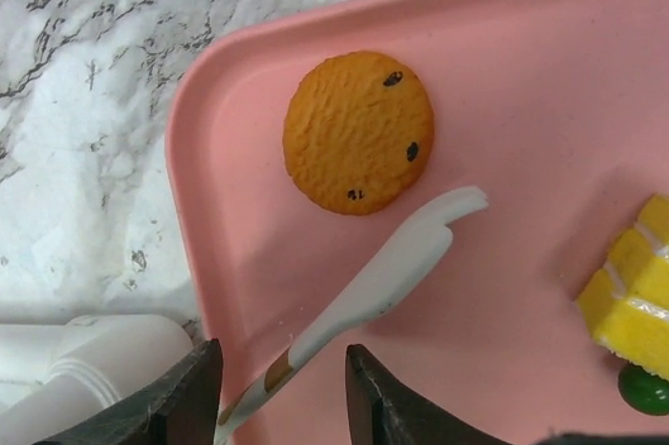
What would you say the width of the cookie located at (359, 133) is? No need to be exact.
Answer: 4 cm, roughly.
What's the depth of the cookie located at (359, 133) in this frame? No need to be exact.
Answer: Roughly 13 cm.
